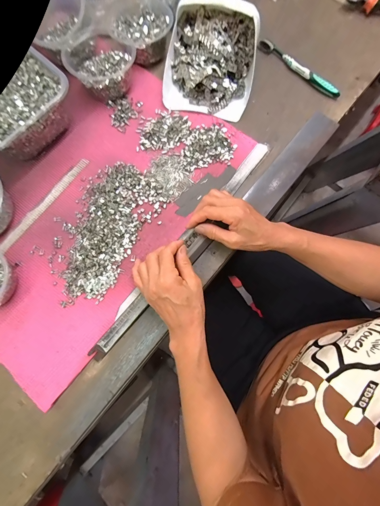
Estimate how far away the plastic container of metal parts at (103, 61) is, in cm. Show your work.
Opposite edges: (72, 41), (126, 93)
Actual size parallel to the image plane ≈ 13.3 cm
Size in pixels = √((126 - 72)² + (93 - 41)²) = 75 px
Focal length ≈ 250 px
Distance = focal length · actual size / size in pixels = 250 · 13.3 / 75 = 44.3 cm
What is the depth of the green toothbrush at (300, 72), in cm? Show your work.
Opposite edges: (259, 42), (338, 97)
Actual size parallel to the image plane ≈ 18.2 cm
Size in pixels = √((338 - 259)² + (97 - 42)²) = 96 px
Distance = focal length · actual size / size in pixels = 250 · 18.2 / 96 = 47.4 cm
